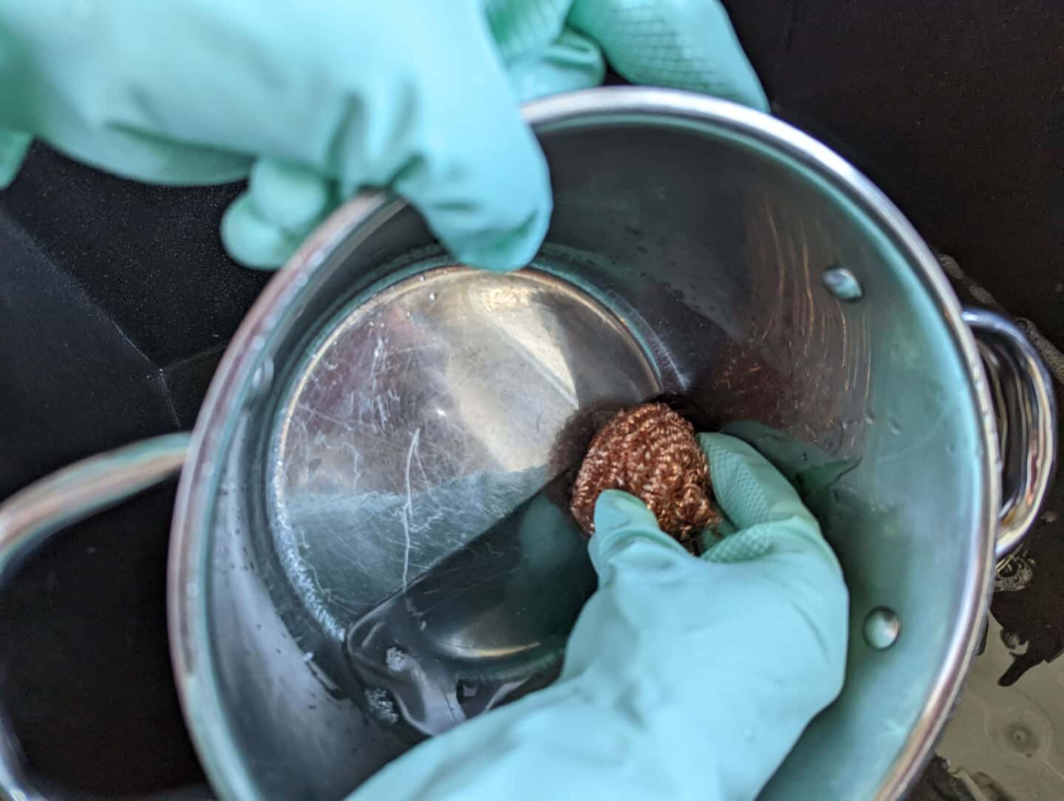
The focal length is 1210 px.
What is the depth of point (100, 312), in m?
0.615
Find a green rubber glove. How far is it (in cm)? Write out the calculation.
Location: (664, 664)
Edges: (353, 800), (830, 549)
Size in the image = √((830 - 353)² + (800 - 549)²) = 539 px
Real size ≈ 19.6 cm
Depth = focal length × real size / size in the image = 1210 × 19.6 / 539 = 44.0 cm
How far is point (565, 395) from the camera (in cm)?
60.9
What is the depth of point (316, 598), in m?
0.569
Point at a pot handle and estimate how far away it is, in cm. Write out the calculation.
Location: (1017, 421)
Edges: (1005, 317), (1022, 541)
Size in the image = √((1022 - 1005)² + (541 - 317)²) = 225 px
Real size ≈ 8.5 cm
Depth = focal length × real size / size in the image = 1210 × 8.5 / 225 = 45.7 cm
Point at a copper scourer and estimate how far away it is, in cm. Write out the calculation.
Location: (649, 471)
Edges: (592, 442), (720, 513)
Size in the image = √((720 - 592)² + (513 - 442)²) = 146 px
Real size ≈ 6.7 cm
Depth = focal length × real size / size in the image = 1210 × 6.7 / 146 = 55.5 cm
